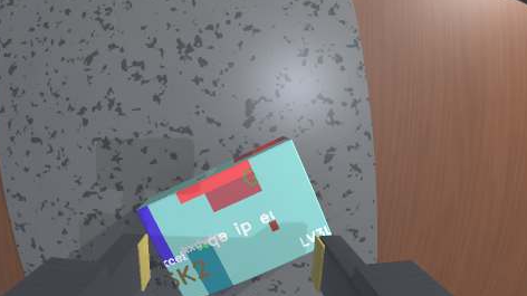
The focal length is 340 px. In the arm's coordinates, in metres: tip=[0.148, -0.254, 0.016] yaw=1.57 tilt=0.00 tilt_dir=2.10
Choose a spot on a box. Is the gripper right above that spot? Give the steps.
Box: at (236, 220)
Spot straight below the gripper: (231, 230)
Gap right in the image: about 0.003 m
Gap up in the image: about 0.006 m
Image right, in the arm's axes = (cos(yaw), sin(yaw)) = (cos(1.57), sin(1.57)) = (0.001, 1.000)
Image up, in the arm's axes = (-sin(yaw), cos(yaw)) = (-1.000, 0.001)
Move = gap right * image right + gap up * image up = 0.003 * (0.001, 1.000) + 0.006 * (-1.000, 0.001) = (-0.006, 0.003) m
Target = tip + move = (0.148, -0.254) + (-0.006, 0.003) = (0.142, -0.251) m
Distance to move = sqrt((-0.006)^2 + 0.003^2) = 0.007 m
Lined up (within 0.02 m)? 0.007 < 0.02, so yes
